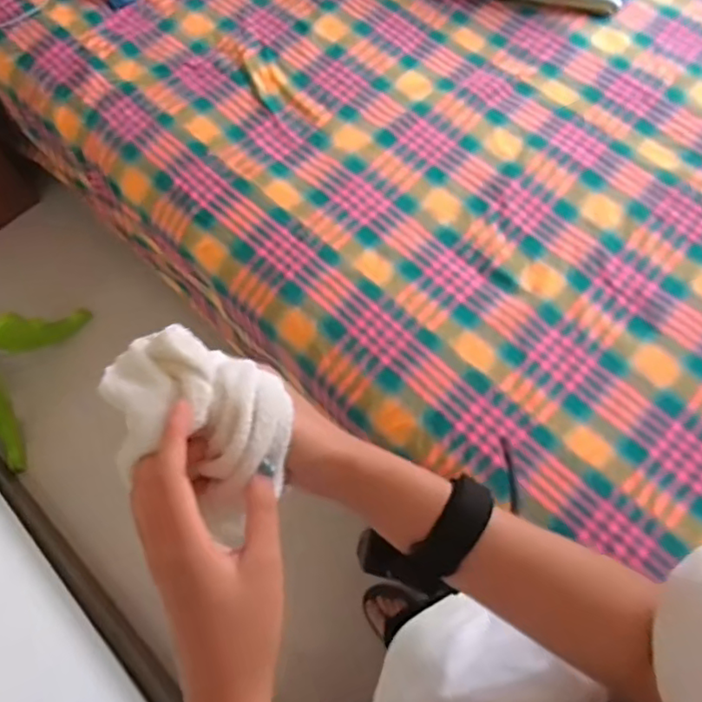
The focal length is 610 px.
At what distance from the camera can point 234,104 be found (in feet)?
3.693

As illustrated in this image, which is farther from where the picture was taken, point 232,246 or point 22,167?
point 22,167

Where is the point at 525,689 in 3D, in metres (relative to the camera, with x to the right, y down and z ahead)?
(0.110, 0.216, 0.409)

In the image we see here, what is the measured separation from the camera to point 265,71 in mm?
1160

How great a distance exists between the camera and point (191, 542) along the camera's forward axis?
288mm

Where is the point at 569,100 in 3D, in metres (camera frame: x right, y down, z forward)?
(0.401, -0.467, 1.149)

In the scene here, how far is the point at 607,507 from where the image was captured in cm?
87.3

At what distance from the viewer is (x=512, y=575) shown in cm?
37.2

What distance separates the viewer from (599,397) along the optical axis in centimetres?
92.9

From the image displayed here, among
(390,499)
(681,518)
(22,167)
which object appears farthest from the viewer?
(22,167)

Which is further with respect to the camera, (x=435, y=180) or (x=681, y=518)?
(x=435, y=180)

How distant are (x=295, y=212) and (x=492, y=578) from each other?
31.05 inches

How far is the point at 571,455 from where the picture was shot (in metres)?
0.884

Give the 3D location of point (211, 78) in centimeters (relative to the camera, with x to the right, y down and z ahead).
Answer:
(-27.4, -52.8, 114.9)

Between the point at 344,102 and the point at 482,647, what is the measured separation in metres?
0.964

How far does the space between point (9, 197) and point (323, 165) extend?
34.56 inches

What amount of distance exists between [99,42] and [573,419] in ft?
3.684

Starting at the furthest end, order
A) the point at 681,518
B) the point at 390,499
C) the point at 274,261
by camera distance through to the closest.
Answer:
the point at 274,261
the point at 681,518
the point at 390,499

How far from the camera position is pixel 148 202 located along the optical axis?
1.090 m

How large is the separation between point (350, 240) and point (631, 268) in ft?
1.502

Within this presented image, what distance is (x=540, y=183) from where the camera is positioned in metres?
1.075

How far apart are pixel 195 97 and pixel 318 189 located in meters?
0.317
